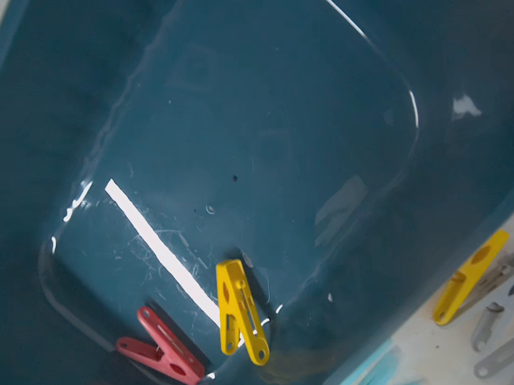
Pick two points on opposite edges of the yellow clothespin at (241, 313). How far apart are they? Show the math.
Actual span ≈ 2.3 cm
Endpoints: (220, 320), (256, 309)
Span in the image = √((256 − 220)² + (320 − 309)²) = 38 px
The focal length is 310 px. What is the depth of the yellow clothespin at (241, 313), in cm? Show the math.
Depth = focal length × actual span ÷ span in the image = 310 × 2.3 ÷ 38 = 18.8 cm
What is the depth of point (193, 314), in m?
0.20
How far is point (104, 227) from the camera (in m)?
0.18
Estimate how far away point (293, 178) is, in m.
0.17
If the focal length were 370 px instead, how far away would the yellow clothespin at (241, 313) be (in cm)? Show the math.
Depth = focal length × actual span ÷ span in the image = 370 × 2.3 ÷ 38 = 22.4 cm
